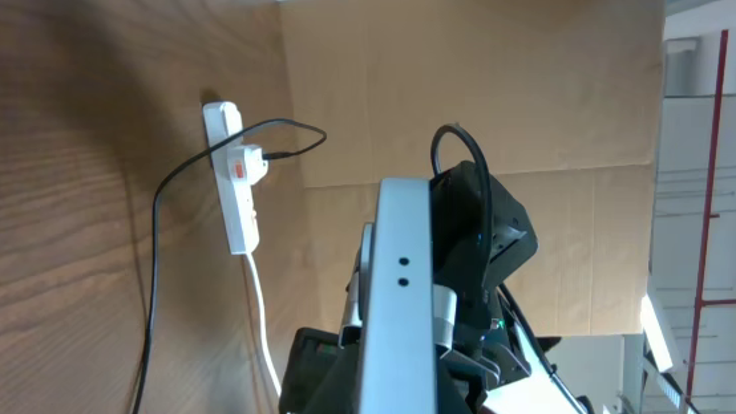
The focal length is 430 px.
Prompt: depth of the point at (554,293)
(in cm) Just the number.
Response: 98.6

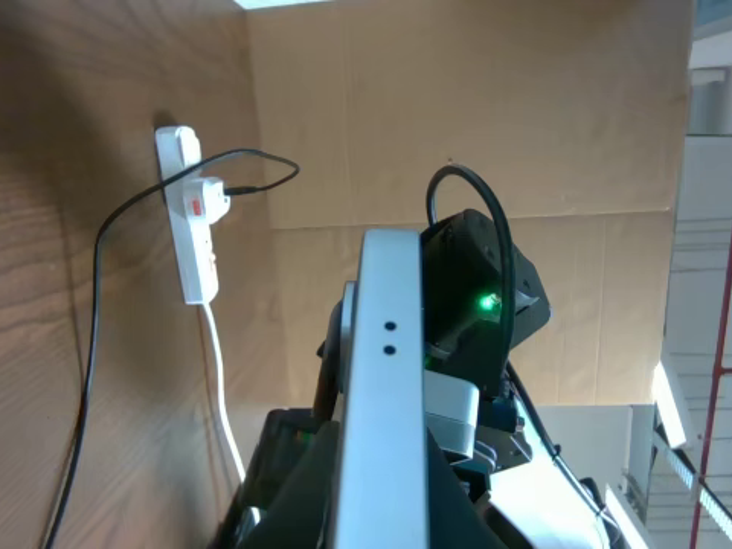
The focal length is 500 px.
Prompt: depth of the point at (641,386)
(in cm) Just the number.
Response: 100.1

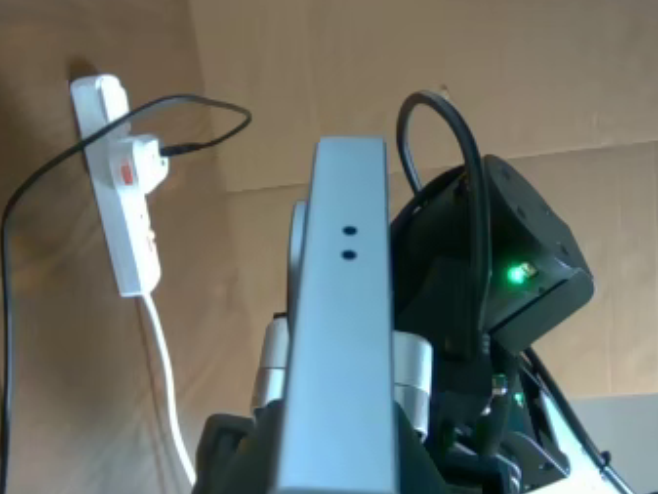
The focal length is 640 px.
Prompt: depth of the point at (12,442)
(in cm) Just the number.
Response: 42.0

